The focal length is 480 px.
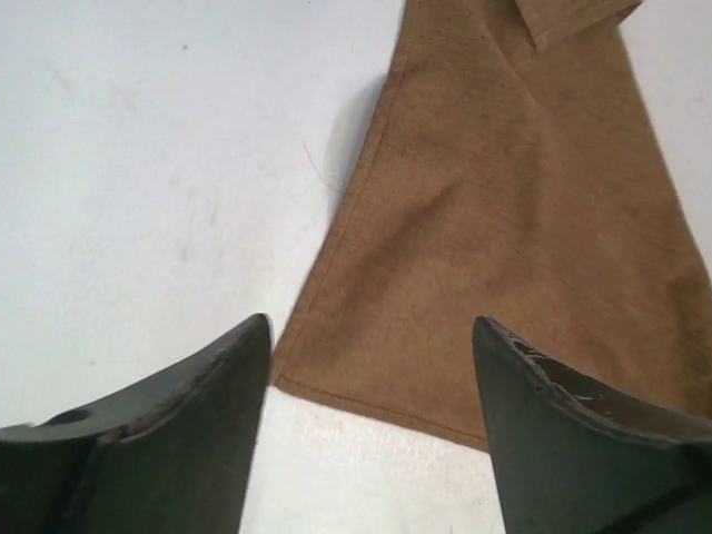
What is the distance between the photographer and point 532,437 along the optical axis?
0.089 meters

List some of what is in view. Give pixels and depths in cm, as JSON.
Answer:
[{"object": "cloth", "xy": [523, 223], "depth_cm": 34.5}]

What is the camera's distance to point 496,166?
13.28 inches

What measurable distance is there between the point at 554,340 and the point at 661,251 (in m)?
0.113

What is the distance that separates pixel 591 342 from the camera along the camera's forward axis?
1.207 feet

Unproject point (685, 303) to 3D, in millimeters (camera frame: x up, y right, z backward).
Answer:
(-30, 270, -378)

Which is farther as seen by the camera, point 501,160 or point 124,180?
point 501,160

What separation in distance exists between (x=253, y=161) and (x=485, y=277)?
0.181 m

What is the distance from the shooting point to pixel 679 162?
362mm

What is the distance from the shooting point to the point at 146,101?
296mm

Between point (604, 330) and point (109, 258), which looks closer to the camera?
point (109, 258)

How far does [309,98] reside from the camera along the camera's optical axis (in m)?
0.311

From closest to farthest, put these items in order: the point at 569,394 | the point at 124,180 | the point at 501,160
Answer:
the point at 569,394, the point at 124,180, the point at 501,160

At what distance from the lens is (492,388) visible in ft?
0.392

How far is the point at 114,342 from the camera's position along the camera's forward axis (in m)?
0.311

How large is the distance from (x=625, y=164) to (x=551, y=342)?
147mm

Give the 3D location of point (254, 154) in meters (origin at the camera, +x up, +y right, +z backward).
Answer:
(0.073, -0.065, -0.310)

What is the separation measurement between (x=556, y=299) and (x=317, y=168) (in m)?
0.204
